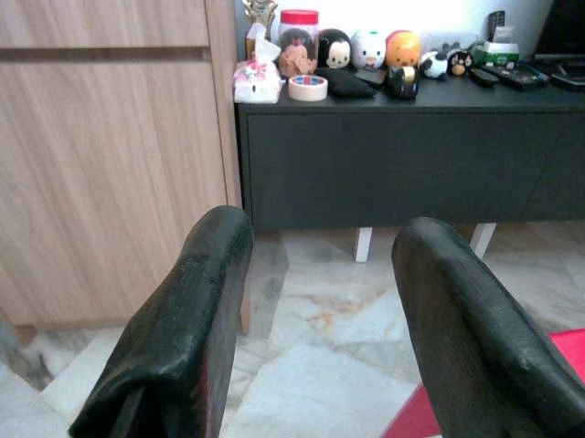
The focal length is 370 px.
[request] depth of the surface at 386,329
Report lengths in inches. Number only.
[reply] 40.4
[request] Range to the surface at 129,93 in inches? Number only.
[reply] 23.3
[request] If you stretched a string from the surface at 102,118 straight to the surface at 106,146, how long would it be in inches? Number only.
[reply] 2.0
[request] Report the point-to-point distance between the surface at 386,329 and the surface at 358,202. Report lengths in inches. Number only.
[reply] 14.4
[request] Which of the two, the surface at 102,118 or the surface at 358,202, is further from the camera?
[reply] surface at 358,202
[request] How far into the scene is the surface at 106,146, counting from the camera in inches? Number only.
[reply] 25.3
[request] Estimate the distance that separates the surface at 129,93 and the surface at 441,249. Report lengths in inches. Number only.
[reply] 24.7
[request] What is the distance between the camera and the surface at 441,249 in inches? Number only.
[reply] 3.3
